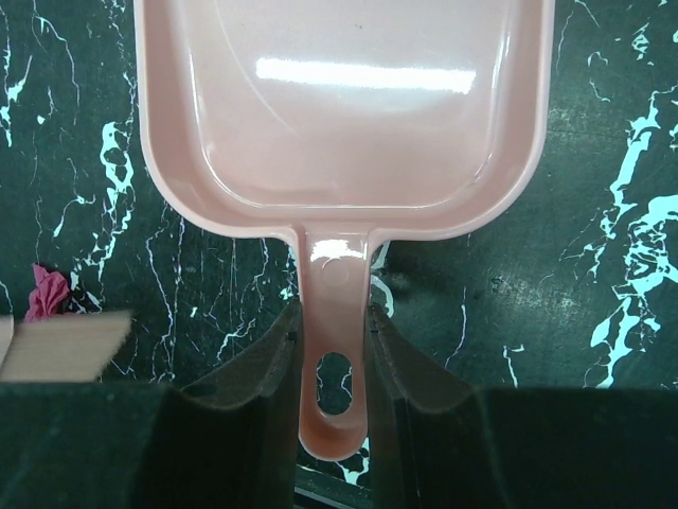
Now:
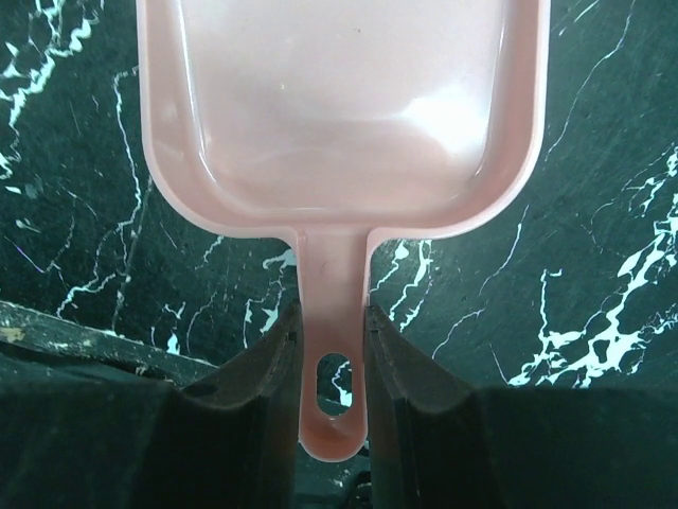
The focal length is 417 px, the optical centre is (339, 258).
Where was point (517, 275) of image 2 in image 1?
[477, 353]
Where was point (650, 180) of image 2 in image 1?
[589, 246]
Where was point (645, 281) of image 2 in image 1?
[629, 349]
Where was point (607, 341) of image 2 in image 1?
hidden
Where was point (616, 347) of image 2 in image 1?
hidden
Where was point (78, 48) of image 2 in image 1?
[126, 227]
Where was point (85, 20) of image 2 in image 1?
[127, 211]
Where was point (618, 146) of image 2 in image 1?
[538, 221]
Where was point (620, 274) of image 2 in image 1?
[593, 344]
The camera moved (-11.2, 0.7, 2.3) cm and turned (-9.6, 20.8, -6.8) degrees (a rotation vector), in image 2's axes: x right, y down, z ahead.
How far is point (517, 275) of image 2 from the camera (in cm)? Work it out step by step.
Match in image 1: (477, 353)
Lens distortion: small
Corrected for the turn = (477, 353) rotated by (9.6, -20.8, 6.8) degrees = (312, 284)
Disparity in x = 312 - 517 = -205 px
Pixels from centre = 312 - 339 = -27 px
Depth = (focal length × move right - pixels from centre × move ahead) / disparity = (417 × (-11.2) - (-27) × 2.3) / (-205) = (-4670.4 - (-62.1)) / (-205) = -4608.3 / (-205) = 22.5 cm
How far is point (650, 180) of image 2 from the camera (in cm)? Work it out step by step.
Match in image 1: (589, 246)
Lens distortion: small
Corrected for the turn = (589, 246) rotated by (9.6, -20.8, 6.8) degrees = (419, 199)
Disparity in x = 419 - 650 = -231 px
Pixels from centre = 419 - 339 = 80 px
Depth = (focal length × move right - pixels from centre × move ahead) / disparity = (417 × (-11.2) - 80 × 2.3) / (-231) = (-4670.4 - 184) / (-231) = -4854.4 / (-231) = 21.0 cm
